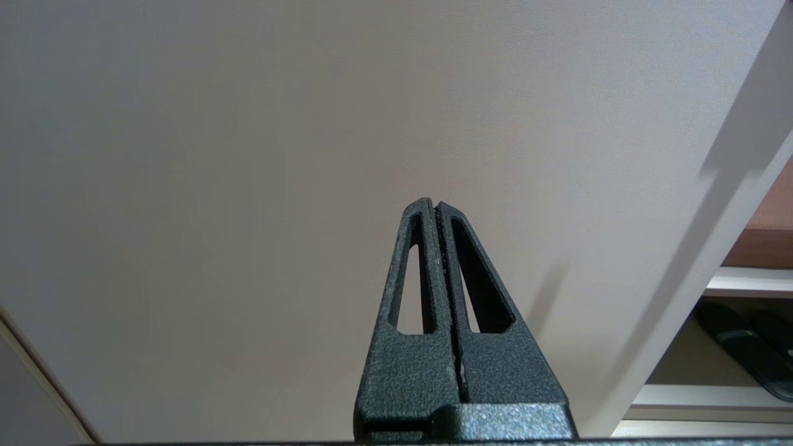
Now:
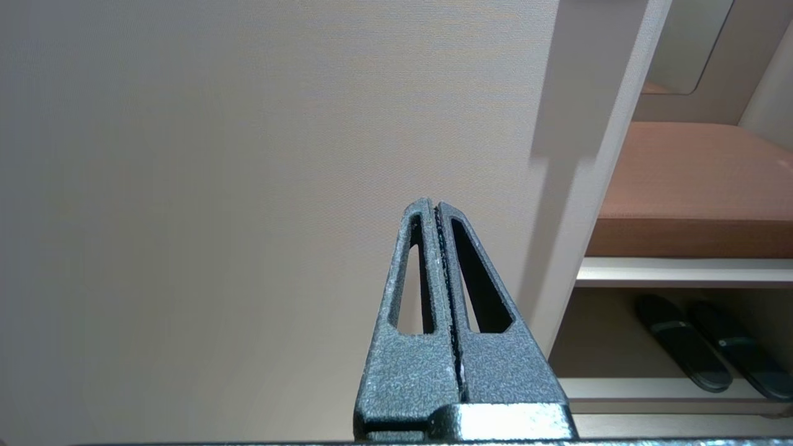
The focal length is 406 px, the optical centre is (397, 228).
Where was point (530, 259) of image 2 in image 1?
[670, 266]
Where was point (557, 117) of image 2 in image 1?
[738, 130]
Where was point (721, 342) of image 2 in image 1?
[790, 351]
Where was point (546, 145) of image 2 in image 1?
[719, 157]
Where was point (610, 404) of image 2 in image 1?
[685, 409]
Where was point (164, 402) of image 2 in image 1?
[273, 395]
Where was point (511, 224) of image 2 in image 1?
[662, 232]
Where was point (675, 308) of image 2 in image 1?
[740, 317]
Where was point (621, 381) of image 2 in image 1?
[694, 387]
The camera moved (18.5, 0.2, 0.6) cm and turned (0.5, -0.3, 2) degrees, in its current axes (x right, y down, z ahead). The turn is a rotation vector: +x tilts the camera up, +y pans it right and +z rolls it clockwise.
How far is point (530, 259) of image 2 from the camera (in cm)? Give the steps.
Match in image 1: (670, 266)
Lens distortion: small
Without the rotation = (670, 266) rotated by (-0.5, 0.3, -2) degrees = (675, 260)
Shift in x = 675 - 530 = 145 px
Pixels from centre = 675 - 397 = 278 px
Depth = (focal length × move right - pixels from centre × move ahead) / shift = (406 × 18.5 - 278 × 0.6) / 145 = (7511 - 166.8) / 145 = 7344.2 / 145 = 50.6 cm
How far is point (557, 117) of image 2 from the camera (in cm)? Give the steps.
Match in image 1: (738, 130)
Lens distortion: small
Without the rotation = (738, 130) rotated by (-0.5, 0.3, -2) degrees = (737, 121)
Shift in x = 737 - 557 = 180 px
Pixels from centre = 737 - 397 = 340 px
Depth = (focal length × move right - pixels from centre × move ahead) / shift = (406 × 18.5 - 340 × 0.6) / 180 = (7511 - 204) / 180 = 7307 / 180 = 40.6 cm
